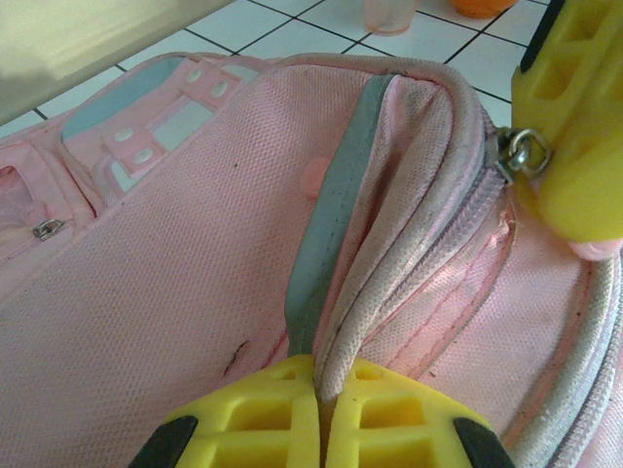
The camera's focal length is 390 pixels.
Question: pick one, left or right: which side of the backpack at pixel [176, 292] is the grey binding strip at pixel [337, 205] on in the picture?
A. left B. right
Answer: B

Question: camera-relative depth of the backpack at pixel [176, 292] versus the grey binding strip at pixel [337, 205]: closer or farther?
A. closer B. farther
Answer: B

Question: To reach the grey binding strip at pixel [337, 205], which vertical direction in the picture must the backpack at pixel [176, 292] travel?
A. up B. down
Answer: A

